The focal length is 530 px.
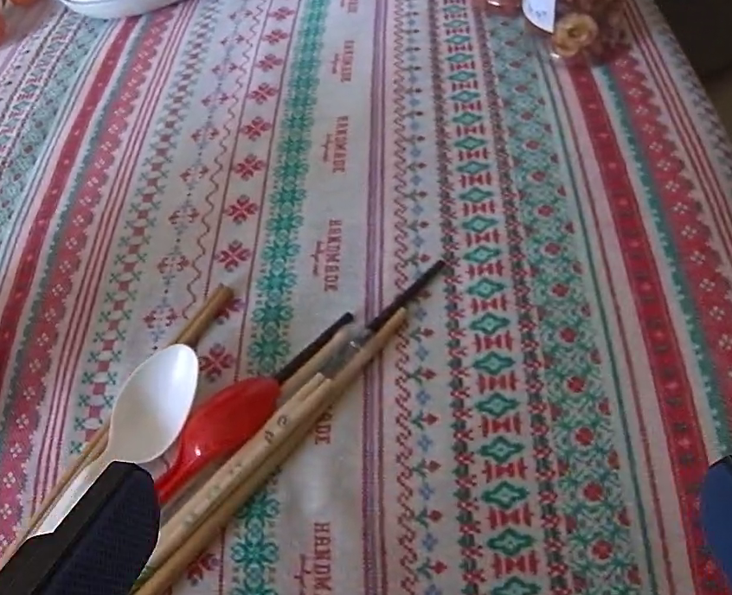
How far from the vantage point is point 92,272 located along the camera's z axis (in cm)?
31.2

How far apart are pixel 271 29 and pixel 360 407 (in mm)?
276

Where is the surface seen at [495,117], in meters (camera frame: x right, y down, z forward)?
(0.068, -0.097, 0.329)

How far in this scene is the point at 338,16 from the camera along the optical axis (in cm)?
40.0

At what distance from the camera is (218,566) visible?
0.223 meters

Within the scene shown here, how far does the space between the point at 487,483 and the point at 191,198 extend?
0.688 feet

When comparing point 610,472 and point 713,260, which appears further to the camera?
point 713,260

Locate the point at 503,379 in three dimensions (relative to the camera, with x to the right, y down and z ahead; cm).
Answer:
(5.4, 3.2, 24.7)

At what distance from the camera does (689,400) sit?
0.223m

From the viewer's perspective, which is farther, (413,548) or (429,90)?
(429,90)

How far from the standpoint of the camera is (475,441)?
23.5 cm

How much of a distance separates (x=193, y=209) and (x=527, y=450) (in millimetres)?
205

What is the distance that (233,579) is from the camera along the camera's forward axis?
219mm

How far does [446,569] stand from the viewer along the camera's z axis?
0.210 m

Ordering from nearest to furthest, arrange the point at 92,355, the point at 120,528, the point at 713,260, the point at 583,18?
1. the point at 120,528
2. the point at 713,260
3. the point at 92,355
4. the point at 583,18

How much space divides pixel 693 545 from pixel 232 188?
0.271 meters

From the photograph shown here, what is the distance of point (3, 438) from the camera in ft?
0.871

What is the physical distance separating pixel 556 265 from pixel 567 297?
0.018 meters

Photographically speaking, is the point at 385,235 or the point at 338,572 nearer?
the point at 338,572

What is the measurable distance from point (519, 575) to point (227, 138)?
0.271 meters

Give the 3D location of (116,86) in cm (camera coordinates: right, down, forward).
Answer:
(-17.3, -14.1, 39.7)

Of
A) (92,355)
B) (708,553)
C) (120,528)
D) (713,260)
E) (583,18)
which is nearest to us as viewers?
(120,528)

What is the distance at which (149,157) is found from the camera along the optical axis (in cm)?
35.3
